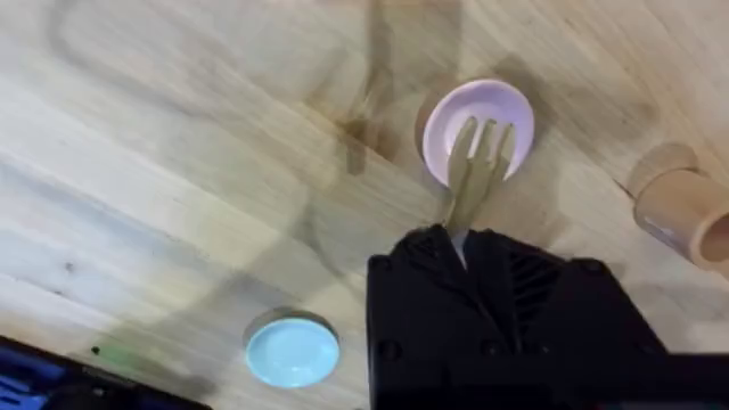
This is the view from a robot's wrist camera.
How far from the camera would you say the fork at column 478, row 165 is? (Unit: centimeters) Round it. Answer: about 19 cm
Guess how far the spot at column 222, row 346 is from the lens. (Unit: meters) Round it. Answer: about 0.36 m
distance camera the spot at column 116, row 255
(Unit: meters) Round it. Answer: about 0.31 m
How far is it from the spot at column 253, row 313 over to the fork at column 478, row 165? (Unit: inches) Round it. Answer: about 9 in
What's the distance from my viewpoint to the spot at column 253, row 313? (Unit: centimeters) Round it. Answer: about 35 cm
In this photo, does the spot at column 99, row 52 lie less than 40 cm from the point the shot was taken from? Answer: yes
